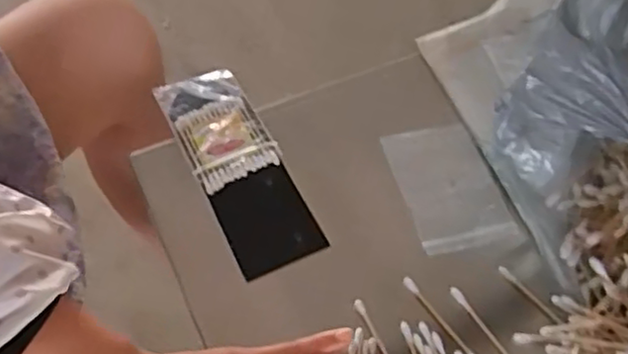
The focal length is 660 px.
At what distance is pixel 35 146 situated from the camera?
453 millimetres

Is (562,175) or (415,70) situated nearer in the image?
(562,175)

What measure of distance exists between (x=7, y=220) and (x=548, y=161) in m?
0.32

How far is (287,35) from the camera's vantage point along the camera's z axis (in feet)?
5.16

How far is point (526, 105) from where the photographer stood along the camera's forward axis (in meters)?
0.41

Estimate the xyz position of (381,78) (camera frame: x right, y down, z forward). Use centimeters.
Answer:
(5.5, -8.0, 53.3)

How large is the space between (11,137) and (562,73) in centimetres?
36.8

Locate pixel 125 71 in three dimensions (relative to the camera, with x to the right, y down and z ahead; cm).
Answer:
(-16.3, -9.1, 56.4)

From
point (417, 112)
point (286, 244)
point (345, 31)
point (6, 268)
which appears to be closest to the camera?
point (6, 268)

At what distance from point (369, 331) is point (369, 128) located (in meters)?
0.17

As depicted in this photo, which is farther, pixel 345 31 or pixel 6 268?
pixel 345 31

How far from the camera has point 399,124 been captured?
0.50 metres

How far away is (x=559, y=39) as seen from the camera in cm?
38.4

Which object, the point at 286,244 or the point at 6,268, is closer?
the point at 6,268

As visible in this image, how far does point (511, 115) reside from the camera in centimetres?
41.3

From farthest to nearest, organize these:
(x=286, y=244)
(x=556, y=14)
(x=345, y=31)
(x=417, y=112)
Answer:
(x=345, y=31) → (x=417, y=112) → (x=286, y=244) → (x=556, y=14)

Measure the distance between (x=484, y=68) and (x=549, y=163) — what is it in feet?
0.43

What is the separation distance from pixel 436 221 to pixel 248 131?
153 millimetres

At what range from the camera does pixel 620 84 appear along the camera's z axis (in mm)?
373

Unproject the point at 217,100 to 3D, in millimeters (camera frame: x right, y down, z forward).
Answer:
(-75, -60, 508)

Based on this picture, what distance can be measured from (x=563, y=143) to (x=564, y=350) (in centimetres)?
13.0

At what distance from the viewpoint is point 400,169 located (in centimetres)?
47.9

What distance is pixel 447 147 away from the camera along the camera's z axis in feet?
1.60
